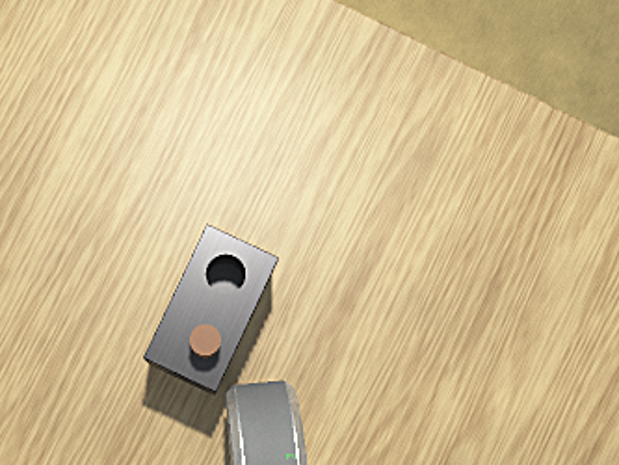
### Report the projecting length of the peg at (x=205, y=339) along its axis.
0.02 m

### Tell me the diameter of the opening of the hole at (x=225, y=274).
0.02 m

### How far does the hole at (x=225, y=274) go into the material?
0.03 m

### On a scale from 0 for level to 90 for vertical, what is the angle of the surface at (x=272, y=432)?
23 degrees

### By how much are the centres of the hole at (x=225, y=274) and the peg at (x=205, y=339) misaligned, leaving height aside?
0.04 m

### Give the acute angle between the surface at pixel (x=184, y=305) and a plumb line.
90 degrees

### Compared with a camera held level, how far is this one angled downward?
79 degrees

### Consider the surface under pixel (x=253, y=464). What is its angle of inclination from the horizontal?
3 degrees

